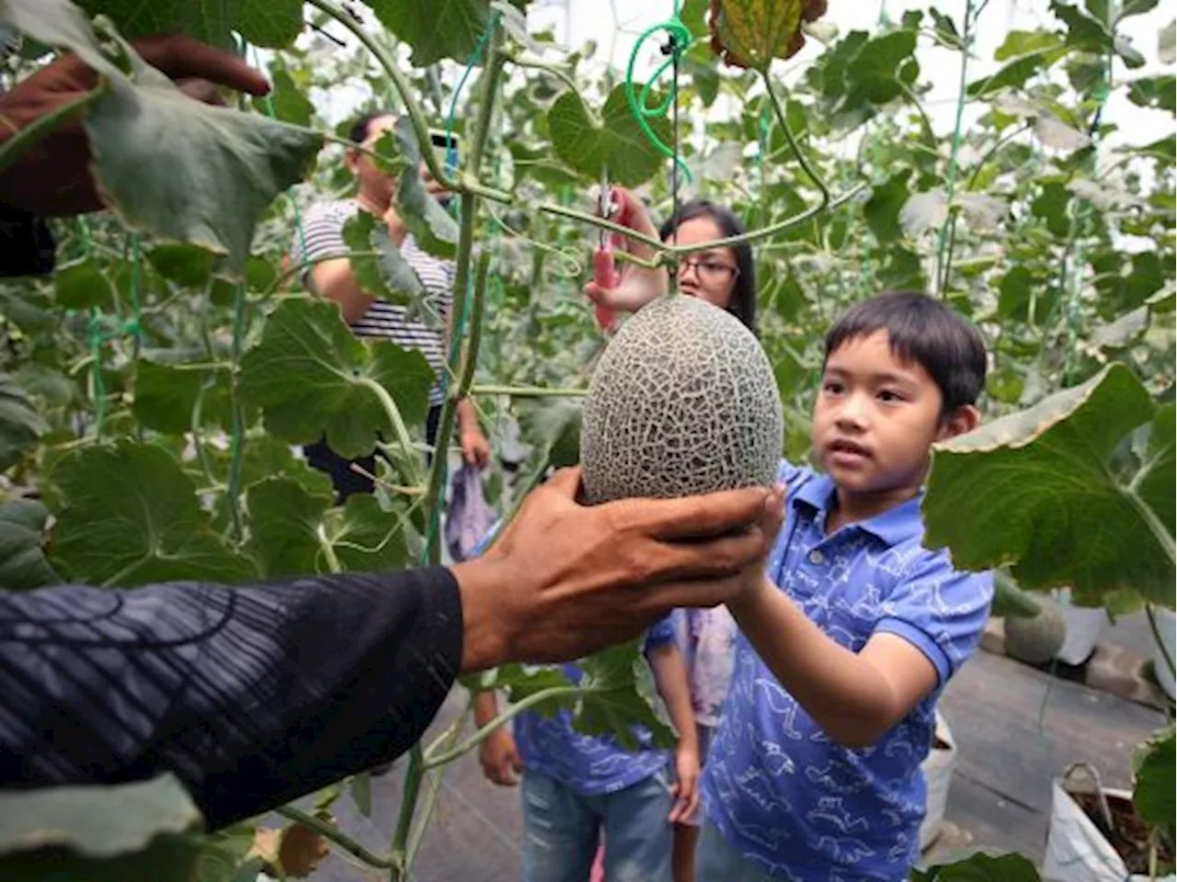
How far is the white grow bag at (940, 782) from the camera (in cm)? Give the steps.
Edge pixels: (949, 726), (920, 854)
Real size ~ 29.6 cm
Apparent size = sqrt((949 - 920)**2 + (854 - 726)**2) = 131 px
Focal length ~ 970 px
Depth = focal length * real size / apparent size = 970 * 29.6 / 131 = 219.2 cm
